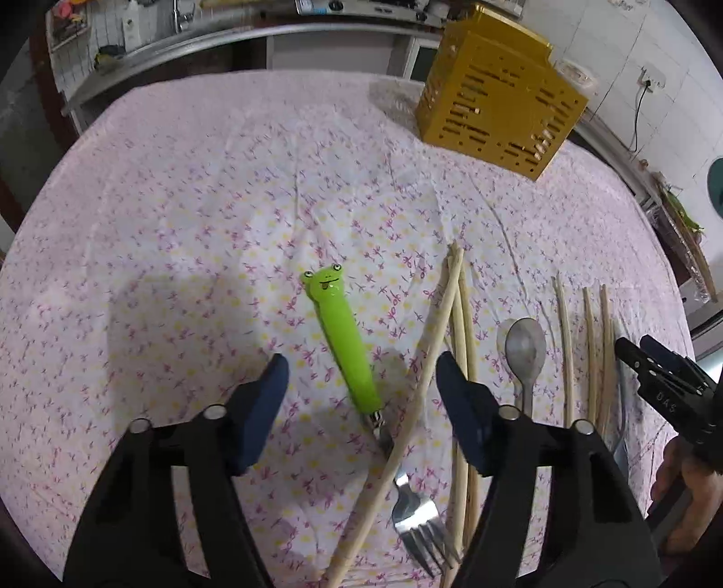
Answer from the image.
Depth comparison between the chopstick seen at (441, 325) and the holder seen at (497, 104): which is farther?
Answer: The holder.
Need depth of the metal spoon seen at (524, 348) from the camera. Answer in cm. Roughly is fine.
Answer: ~15 centimetres.
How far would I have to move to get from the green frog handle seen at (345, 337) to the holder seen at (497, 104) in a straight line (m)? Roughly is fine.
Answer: ~0.25 metres.
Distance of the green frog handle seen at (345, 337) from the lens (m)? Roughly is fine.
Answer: ~0.14 metres.
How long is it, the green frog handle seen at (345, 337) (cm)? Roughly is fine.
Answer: ~8 centimetres.
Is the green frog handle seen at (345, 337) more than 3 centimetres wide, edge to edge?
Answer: No.
